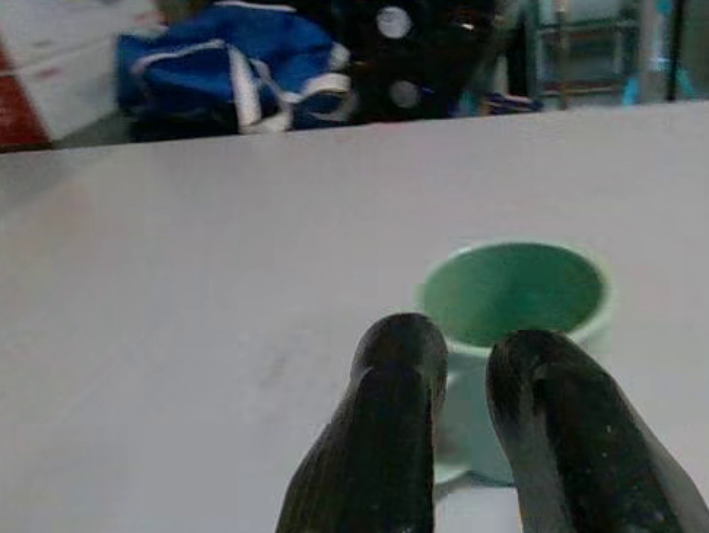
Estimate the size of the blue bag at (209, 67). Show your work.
Real size ≈ 32.5 cm
Edge pixels: (117, 67), (342, 67)
Size in the image = 342 - 117 = 225 px
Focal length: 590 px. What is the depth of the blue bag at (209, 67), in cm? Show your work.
Distance from the camera = focal length * real size / size in the image = 590 * 32.5 / 225 = 85.2 cm
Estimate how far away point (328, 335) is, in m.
0.352
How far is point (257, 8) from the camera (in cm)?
82.7
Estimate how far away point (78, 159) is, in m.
0.785
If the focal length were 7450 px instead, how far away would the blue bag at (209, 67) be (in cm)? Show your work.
Distance from the camera = focal length * real size / size in the image = 7450 * 32.5 / 225 = 1076.1 cm
